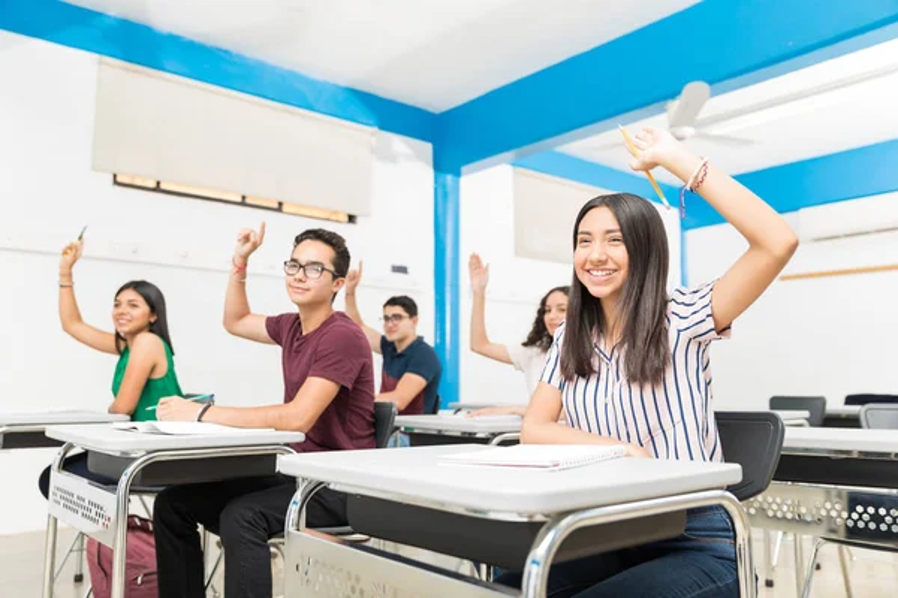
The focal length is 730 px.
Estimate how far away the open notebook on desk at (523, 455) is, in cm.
103.9
